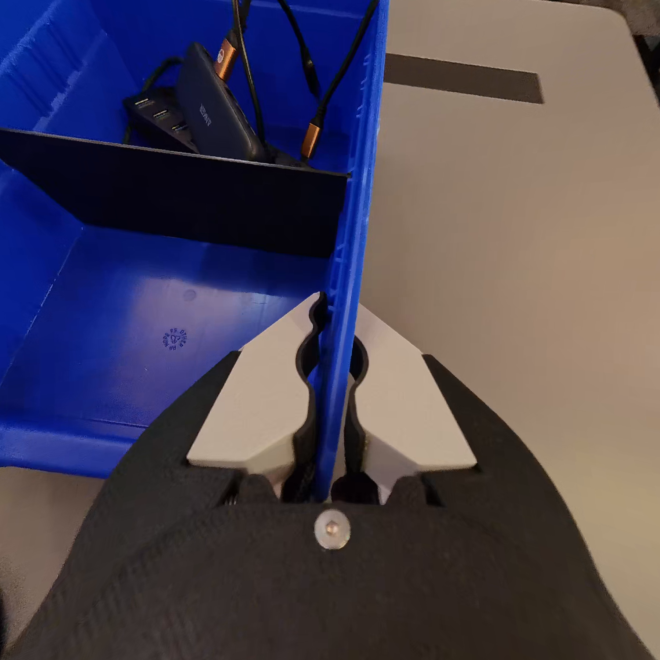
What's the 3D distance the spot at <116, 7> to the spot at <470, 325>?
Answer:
Approximately 0.325 metres
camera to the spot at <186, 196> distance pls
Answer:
Approximately 0.170 metres
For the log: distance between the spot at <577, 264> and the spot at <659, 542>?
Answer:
Approximately 0.179 metres
